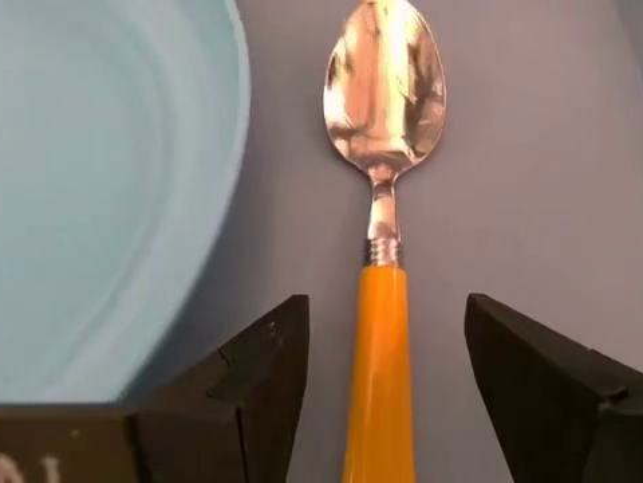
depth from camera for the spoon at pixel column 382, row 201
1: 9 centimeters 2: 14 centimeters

2

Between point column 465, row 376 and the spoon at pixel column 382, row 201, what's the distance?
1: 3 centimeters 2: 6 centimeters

2

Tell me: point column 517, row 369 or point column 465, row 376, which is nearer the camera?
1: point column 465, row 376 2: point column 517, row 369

2

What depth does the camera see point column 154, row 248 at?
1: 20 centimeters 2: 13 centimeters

2

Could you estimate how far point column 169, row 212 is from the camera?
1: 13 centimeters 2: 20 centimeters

1

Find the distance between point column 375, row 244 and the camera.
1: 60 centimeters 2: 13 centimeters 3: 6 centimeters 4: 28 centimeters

2

